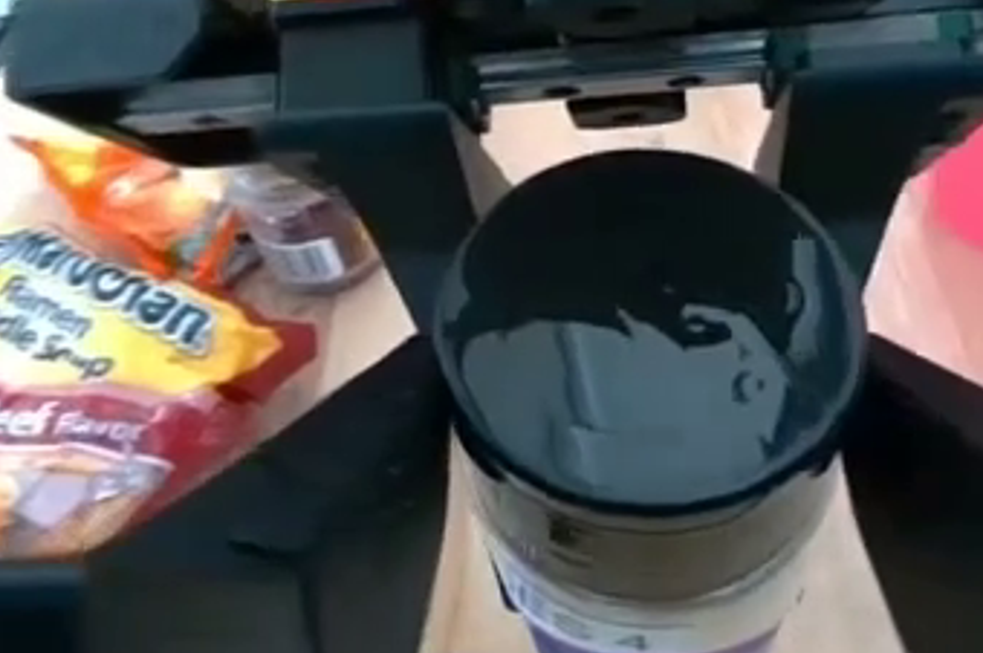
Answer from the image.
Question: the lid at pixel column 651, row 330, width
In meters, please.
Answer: About 0.043 m

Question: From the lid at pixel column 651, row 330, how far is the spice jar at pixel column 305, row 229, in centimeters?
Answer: About 20.4 cm

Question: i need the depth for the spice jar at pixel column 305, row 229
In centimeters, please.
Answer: About 28.1 cm

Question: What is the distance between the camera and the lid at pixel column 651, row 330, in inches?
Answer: About 3.8 in

